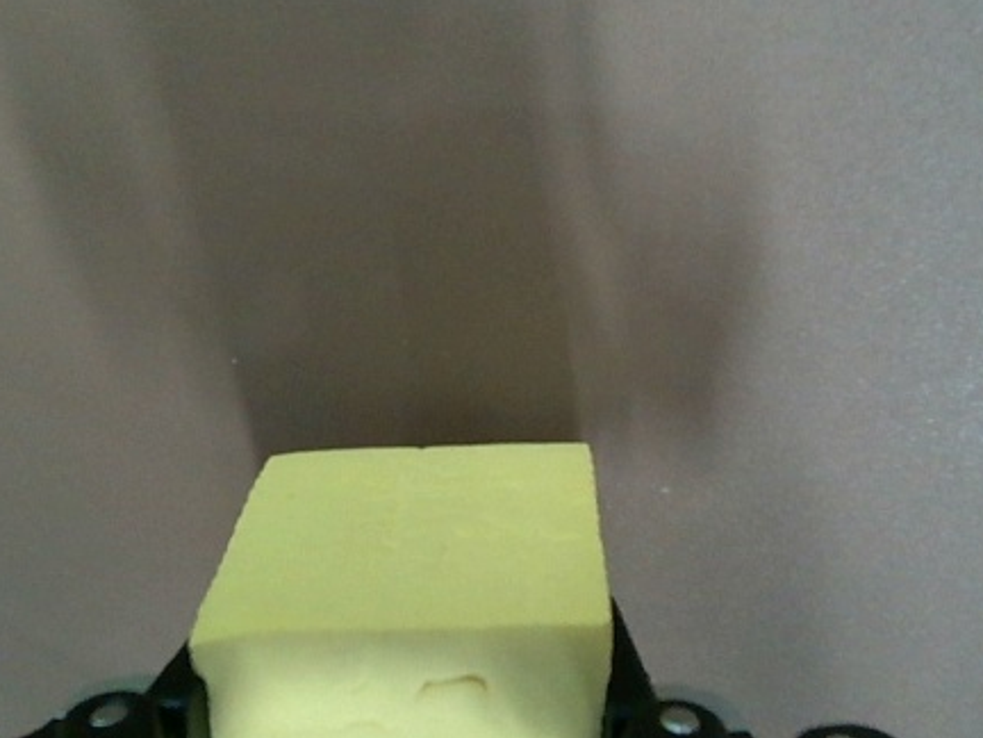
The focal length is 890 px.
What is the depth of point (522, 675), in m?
0.116
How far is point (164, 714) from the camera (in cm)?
11.8
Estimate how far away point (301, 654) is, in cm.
11.7
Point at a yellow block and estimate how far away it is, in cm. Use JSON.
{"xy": [401, 638], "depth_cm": 11.6}
